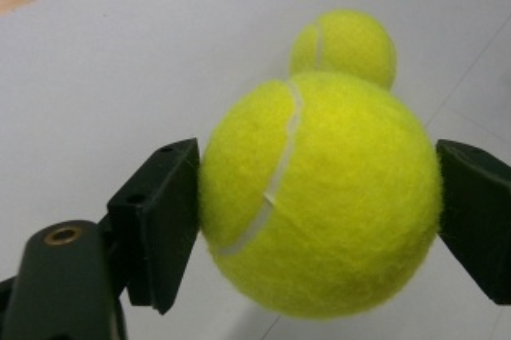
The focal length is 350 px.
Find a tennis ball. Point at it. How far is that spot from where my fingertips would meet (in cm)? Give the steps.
Where the fingertips would meet: at (309, 179), depth ≈ 10.8 cm
Tennis ball: at (320, 178), depth ≈ 8.0 cm
Ahead = object depth - fingertip depth = 8.0 - 10.8 = -2.8 cm
Right of the fingertips ≈ 0.1 cm
Down from the fingertips ≈ 0.1 cm
Total distance = sqrt(ahead^2 + right^2 + down^2) = sqrt((-2.8)^2 + 0.1^2 + 0.1^2) = 2.8 cm
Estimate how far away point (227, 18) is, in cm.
29.5
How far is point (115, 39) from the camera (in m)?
0.267
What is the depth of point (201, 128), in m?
0.230
